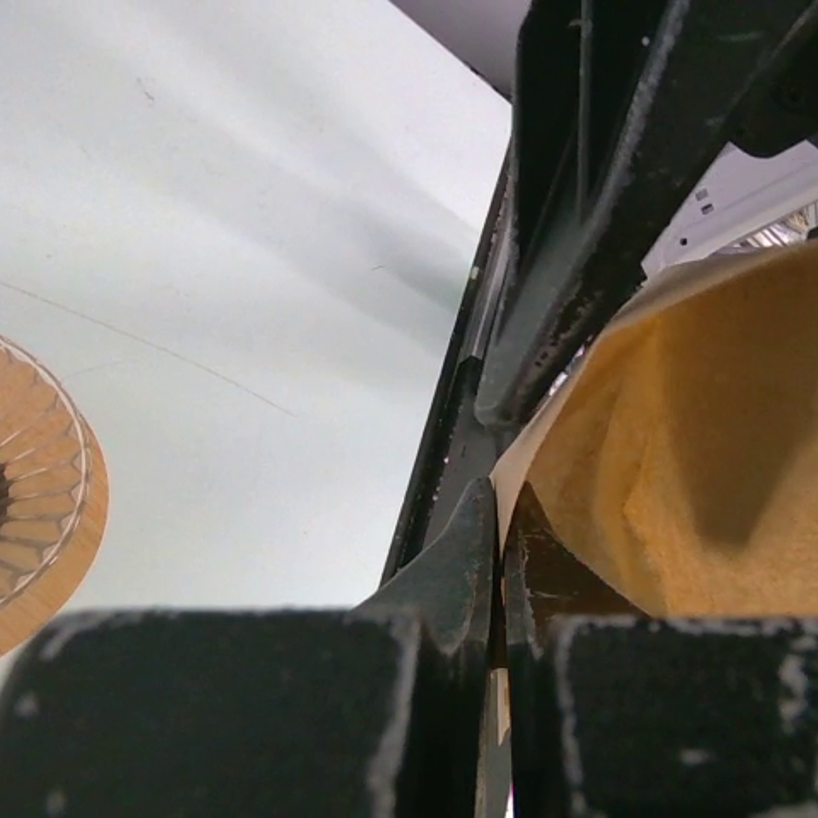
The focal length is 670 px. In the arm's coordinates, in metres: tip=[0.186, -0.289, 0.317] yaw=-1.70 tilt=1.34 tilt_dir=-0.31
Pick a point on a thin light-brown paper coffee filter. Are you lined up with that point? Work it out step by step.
Thin light-brown paper coffee filter: pixel (748, 452)
Spot straight below the gripper: (502, 492)
Gap right in the picture ≈ 0.017 m
Gap up in the picture ≈ -0.002 m
Picture right, in the arm's axes = (cos(yaw), sin(yaw)) = (cos(-1.70), sin(-1.70)) = (-0.129, -0.992)
Picture up, in the arm's axes = (-sin(yaw), cos(yaw)) = (0.992, -0.129)
Move = gap right × picture right + gap up × picture up = 0.017 × (-0.129, -0.992) + (-0.002) × (0.992, -0.129) = (-0.004, -0.017) m
Target = tip + move = (0.186, -0.289) + (-0.004, -0.017) = (0.182, -0.306) m
Distance to move = √((-0.004)² + (-0.017)²) = 0.017 m
Lined up (within 0.02 m)? 0.017 < 0.02, so yes
